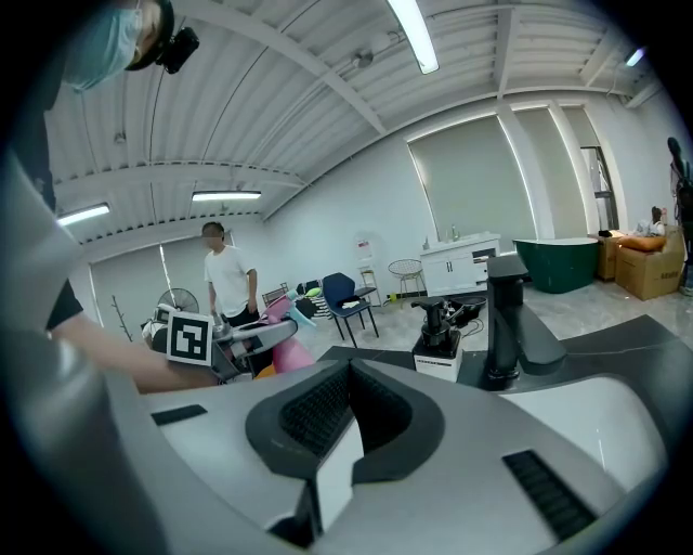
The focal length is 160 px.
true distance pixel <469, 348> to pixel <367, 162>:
3.2 m
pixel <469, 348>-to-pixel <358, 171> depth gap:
1.6 m
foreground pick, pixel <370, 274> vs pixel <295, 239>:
pixel <370, 274>
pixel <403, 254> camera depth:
2.8 m
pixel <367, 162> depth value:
2.6 m
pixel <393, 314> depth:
2.4 m
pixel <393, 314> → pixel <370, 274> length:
0.8 m
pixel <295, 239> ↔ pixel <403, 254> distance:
2.7 m
